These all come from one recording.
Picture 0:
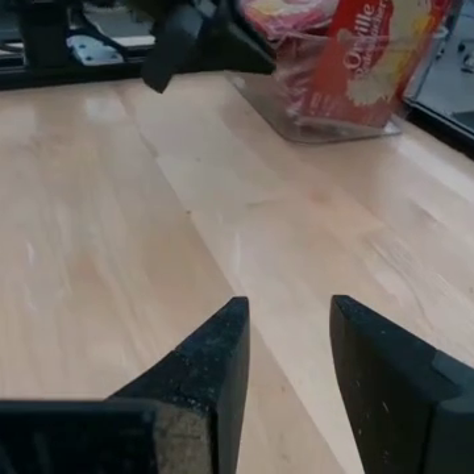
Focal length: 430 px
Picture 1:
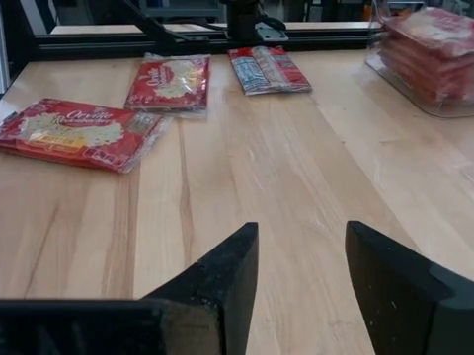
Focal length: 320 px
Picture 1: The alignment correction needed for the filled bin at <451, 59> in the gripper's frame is 22.3 centimeters to the right and 5.6 centimeters up.
